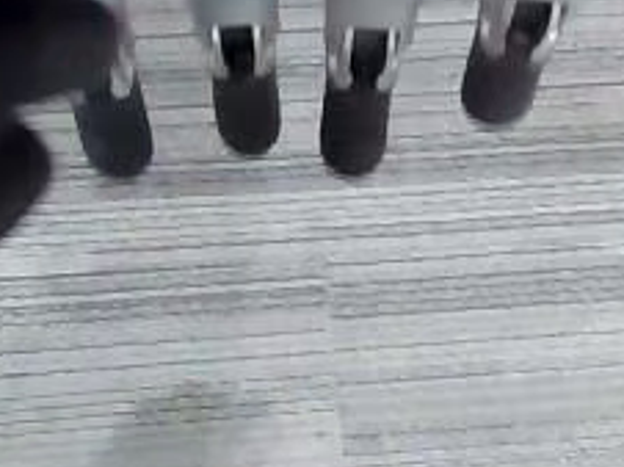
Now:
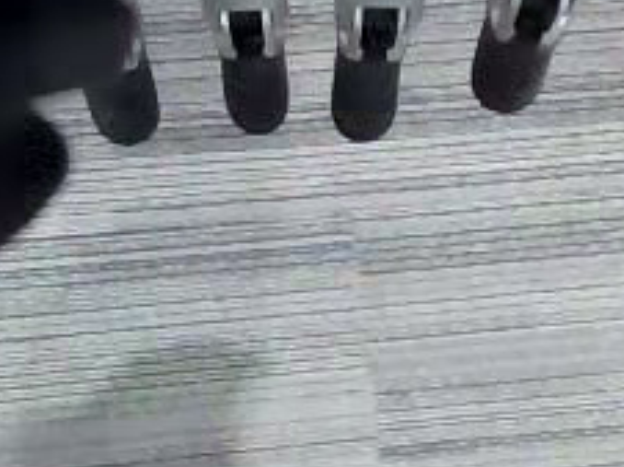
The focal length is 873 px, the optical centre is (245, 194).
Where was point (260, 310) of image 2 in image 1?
[235, 352]
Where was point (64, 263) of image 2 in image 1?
[44, 302]
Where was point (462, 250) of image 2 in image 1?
[434, 296]
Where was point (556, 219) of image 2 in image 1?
[527, 268]
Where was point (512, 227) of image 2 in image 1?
[483, 275]
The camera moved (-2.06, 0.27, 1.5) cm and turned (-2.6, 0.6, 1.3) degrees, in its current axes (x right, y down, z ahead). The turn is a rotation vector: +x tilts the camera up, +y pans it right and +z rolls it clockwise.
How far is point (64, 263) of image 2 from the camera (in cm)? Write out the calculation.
Match in image 1: (44, 302)
Lens distortion: small
Without the rotation = (44, 302) rotated by (2.6, -0.6, -1.3) degrees = (37, 267)
Shift in x = 37 - 64 = -27 px
Pixels from centre = 37 - 245 = -208 px
Depth = (focal length * move right - pixels from centre * move ahead) / shift = (873 * (-2.06) - (-208) * 1.5) / (-27) = (-1798.38 - (-312)) / (-27) = -1486.38 / (-27) = 55.1 cm
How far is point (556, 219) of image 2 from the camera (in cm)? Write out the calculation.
Match in image 1: (527, 268)
Lens distortion: small
Without the rotation = (527, 268) rotated by (2.6, -0.6, -1.3) degrees = (517, 222)
Shift in x = 517 - 556 = -39 px
Pixels from centre = 517 - 245 = 272 px
Depth = (focal length * move right - pixels from centre * move ahead) / shift = (873 * (-2.06) - 272 * 1.5) / (-39) = (-1798.38 - 408) / (-39) = -2206.38 / (-39) = 56.6 cm
